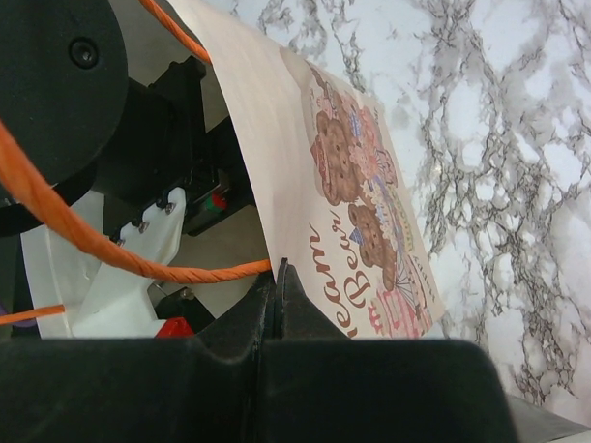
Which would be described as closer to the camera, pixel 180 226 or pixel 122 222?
pixel 180 226

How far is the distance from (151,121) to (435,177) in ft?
1.12

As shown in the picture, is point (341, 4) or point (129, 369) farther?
point (341, 4)

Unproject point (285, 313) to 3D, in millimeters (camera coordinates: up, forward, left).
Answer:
(-23, 93, 2)

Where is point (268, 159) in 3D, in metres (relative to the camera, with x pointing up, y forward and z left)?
(0.024, 0.145, 0.010)

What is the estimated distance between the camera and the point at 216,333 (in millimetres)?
82

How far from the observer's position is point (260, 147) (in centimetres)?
14.2

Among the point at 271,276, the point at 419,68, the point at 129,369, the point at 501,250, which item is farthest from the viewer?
the point at 419,68

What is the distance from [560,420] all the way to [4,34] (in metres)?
0.35

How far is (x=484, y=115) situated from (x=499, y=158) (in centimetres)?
5.4

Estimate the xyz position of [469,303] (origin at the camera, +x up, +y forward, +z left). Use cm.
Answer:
(-8.7, 40.1, -18.5)

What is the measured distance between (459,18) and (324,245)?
0.44 m

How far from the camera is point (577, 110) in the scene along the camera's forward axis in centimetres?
44.4

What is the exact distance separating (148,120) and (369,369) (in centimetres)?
16.4

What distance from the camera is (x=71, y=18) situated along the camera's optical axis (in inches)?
3.18

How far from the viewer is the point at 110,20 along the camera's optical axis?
0.280 ft

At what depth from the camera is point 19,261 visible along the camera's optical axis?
16.18 inches

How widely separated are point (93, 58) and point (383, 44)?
0.45 m

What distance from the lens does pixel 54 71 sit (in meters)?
0.08

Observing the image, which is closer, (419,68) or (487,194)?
(487,194)

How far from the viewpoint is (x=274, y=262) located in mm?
131

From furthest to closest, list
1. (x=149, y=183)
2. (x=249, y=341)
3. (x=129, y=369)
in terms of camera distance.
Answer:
(x=149, y=183) > (x=249, y=341) > (x=129, y=369)

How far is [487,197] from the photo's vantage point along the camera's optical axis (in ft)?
1.39
